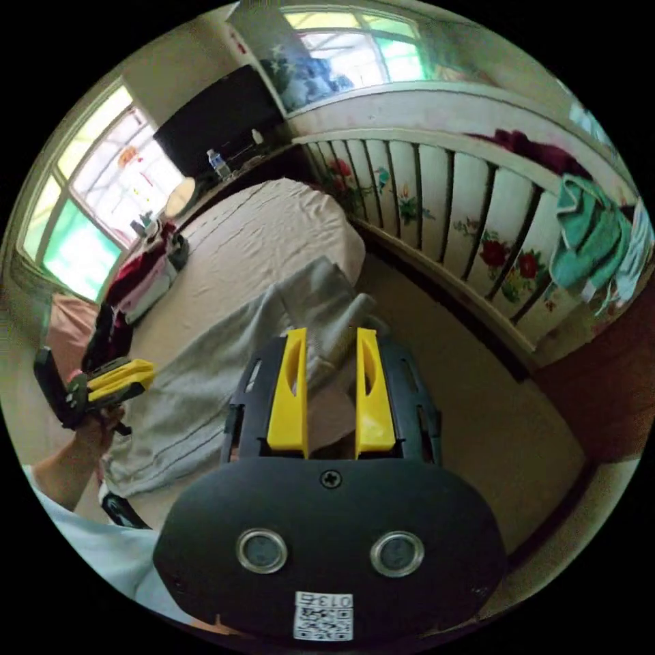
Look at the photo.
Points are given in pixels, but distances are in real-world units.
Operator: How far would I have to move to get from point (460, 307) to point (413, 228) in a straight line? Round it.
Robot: 51 cm
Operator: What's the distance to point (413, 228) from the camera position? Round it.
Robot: 83 cm
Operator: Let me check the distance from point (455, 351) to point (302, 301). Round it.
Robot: 106 cm
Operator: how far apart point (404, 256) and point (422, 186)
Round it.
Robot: 53 cm
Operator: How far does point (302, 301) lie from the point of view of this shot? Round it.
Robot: 26 cm
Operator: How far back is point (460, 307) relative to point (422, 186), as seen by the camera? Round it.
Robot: 36 cm
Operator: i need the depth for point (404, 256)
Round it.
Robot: 109 cm
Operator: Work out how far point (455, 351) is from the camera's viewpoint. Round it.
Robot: 97 cm
